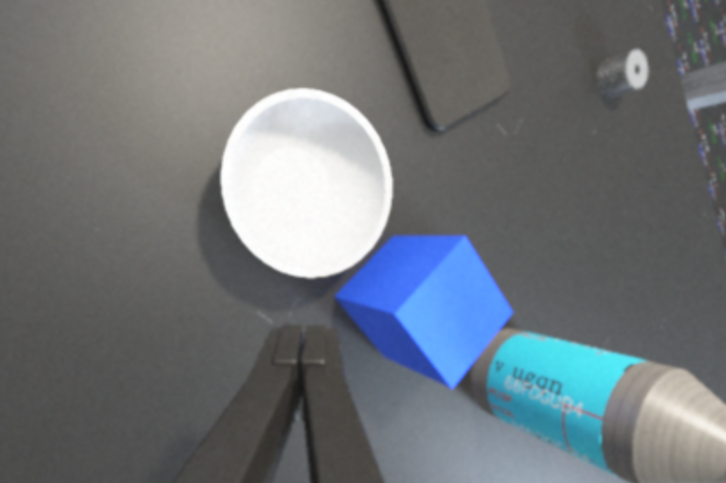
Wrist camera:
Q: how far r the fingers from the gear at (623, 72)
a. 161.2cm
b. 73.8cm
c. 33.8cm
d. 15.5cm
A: c.
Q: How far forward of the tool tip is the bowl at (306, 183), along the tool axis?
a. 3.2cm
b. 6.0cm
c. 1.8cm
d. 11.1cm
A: d.
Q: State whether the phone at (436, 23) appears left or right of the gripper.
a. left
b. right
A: b.
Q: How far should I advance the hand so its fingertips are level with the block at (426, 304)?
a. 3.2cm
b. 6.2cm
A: b.
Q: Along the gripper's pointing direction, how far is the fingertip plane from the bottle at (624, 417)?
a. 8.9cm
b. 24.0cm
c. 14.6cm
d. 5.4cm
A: d.
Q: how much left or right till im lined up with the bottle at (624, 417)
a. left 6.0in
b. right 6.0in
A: b.
